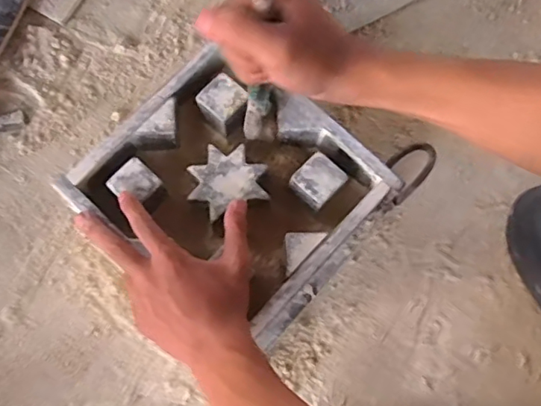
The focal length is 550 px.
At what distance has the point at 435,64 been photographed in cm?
35.7

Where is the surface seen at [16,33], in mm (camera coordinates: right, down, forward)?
(-319, -212, 672)

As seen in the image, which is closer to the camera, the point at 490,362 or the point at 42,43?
the point at 490,362

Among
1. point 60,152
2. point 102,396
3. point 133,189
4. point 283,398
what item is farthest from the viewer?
point 60,152

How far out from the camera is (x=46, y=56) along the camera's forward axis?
0.665m

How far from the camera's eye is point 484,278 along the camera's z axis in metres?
0.625

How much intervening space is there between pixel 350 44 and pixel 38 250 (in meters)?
0.439

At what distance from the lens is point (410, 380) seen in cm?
59.1

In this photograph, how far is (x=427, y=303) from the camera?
61.5 centimetres

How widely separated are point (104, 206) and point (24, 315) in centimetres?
18.4

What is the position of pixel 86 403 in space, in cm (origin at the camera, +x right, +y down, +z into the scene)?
(-19.5, 21.2, 56.9)

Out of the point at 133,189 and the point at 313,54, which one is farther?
the point at 133,189

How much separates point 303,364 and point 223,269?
0.195 metres

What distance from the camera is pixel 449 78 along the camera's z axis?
1.163 feet

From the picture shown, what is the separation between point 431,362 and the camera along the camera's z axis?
596mm

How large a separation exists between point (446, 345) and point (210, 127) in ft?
1.131

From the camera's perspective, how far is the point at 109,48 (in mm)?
677

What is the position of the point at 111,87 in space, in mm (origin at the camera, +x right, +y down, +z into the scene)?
(-195, -141, 662)

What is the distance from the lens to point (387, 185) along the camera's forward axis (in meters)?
0.513

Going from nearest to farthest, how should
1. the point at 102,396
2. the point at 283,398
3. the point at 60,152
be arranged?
the point at 283,398 → the point at 102,396 → the point at 60,152

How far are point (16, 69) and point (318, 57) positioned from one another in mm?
476

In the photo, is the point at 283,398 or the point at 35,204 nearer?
the point at 283,398

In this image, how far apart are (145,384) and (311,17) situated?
16.68 inches
